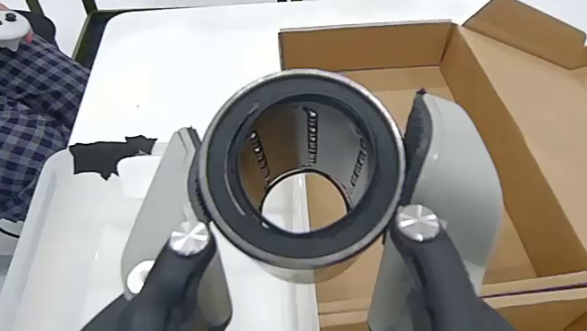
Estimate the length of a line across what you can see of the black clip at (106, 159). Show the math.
True size ≈ 6.2 cm
Edges: (73, 164), (150, 154)
Size in the image = √((150 - 73)² + (164 - 154)²) = 78 px
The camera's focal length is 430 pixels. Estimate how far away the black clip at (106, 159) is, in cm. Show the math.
Distance from the camera = focal length · true size / size in the image = 430 · 6.2 / 78 = 34.2 cm
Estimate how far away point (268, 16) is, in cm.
62.4
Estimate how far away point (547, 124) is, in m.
0.42
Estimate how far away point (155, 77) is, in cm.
53.5
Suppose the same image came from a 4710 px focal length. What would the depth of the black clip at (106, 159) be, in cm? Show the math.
Distance from the camera = focal length · true size / size in the image = 4710 · 6.2 / 78 = 374.4 cm
